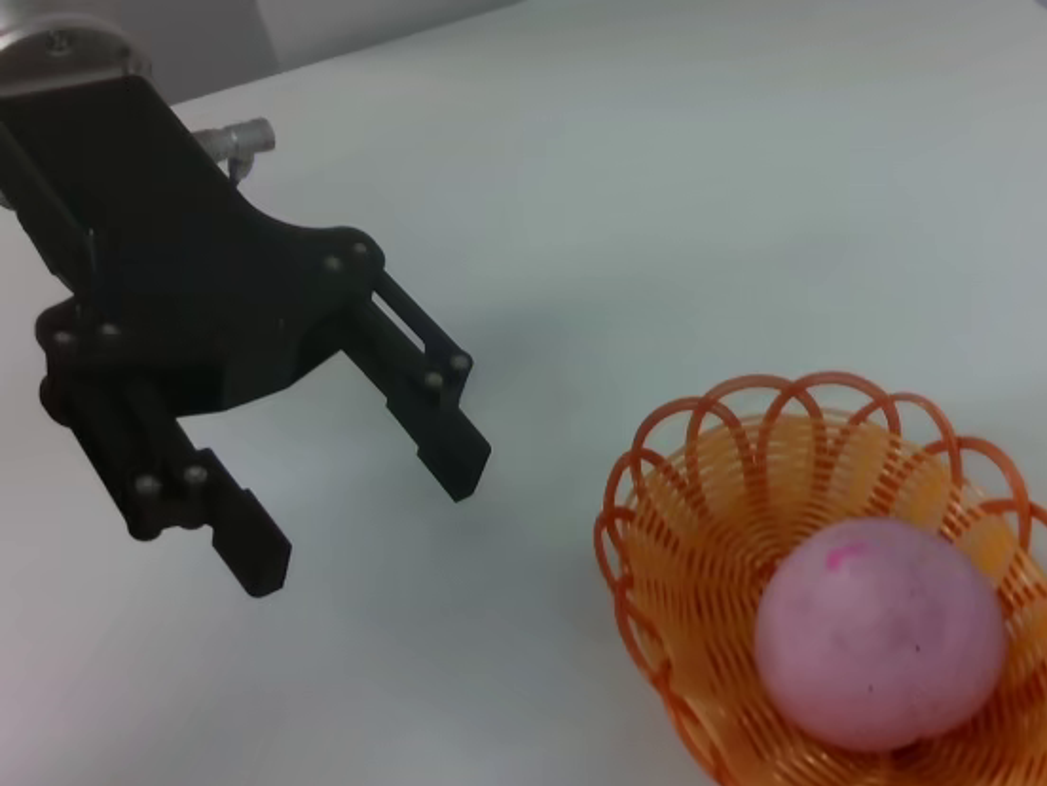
I'm curious how wide the peach is. I need it in mm. Answer: 64 mm
Tell me the distance between the basket seen at (683, 534) and the peach seen at (879, 633). I need it in mm. Answer: 95 mm
As seen in the photo, which lies farther from the camera: the basket or the peach? Answer: The basket
